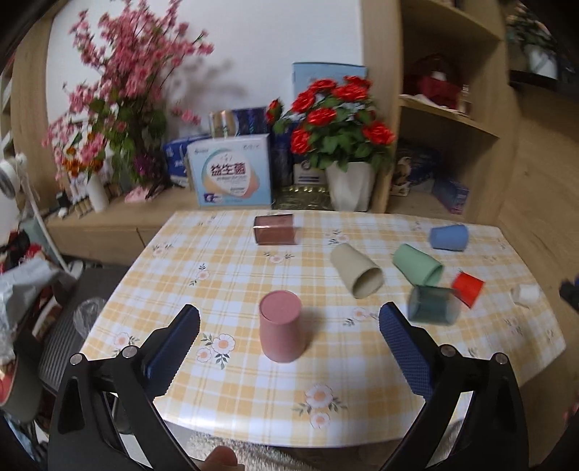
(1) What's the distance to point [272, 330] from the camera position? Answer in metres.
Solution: About 0.260 m.
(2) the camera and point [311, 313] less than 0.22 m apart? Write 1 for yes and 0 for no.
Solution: 0
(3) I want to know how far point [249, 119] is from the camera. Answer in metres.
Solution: The depth is 0.684 m.
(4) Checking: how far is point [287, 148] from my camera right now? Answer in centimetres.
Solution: Its depth is about 78.3 cm.
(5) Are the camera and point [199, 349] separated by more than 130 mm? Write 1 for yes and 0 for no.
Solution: 1
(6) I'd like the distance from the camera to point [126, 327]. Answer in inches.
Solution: Roughly 13.0 in.
